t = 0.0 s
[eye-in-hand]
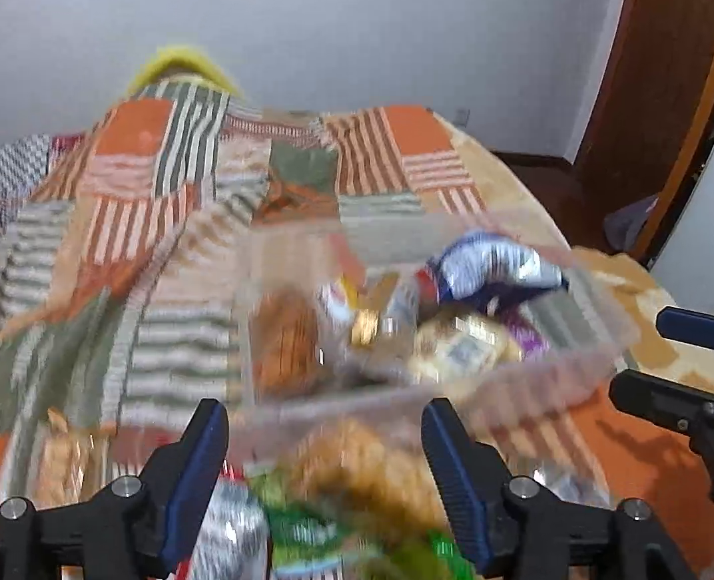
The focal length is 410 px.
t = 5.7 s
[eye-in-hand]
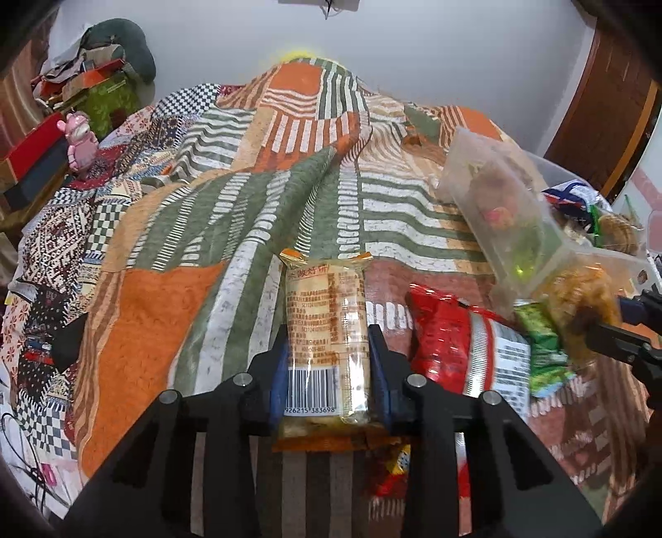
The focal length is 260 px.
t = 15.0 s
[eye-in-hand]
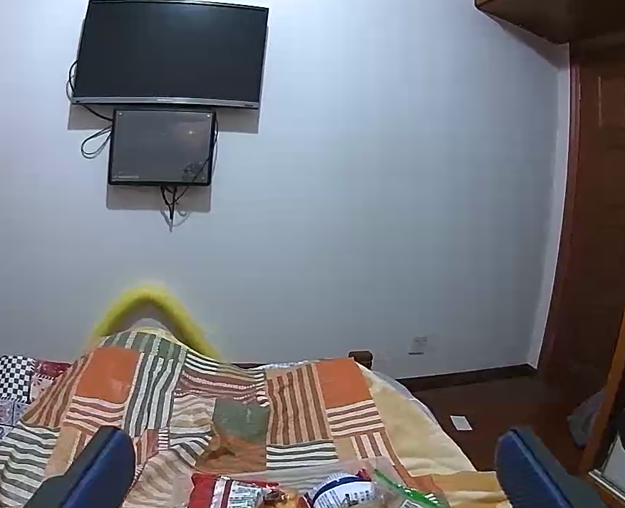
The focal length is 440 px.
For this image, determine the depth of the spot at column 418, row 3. Looks like 183.7cm.
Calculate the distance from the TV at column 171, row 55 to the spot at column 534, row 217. It comes to 199.1cm.
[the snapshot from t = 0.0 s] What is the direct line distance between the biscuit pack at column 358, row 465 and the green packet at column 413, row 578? About 6.0cm.
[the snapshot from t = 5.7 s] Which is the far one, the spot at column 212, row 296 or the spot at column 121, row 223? The spot at column 121, row 223 lies farther out.
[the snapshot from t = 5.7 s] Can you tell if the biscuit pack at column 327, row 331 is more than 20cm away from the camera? no
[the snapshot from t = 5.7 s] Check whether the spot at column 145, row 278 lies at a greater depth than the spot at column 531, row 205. yes
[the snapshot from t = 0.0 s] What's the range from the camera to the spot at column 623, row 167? Its depth is about 179.6cm.
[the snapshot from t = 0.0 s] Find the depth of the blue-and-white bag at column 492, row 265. I'd say 26.9cm.
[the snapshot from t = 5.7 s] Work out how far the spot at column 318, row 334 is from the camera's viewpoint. Somewhere near 10.7cm.
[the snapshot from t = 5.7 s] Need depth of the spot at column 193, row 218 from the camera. Roughly 18.4cm.
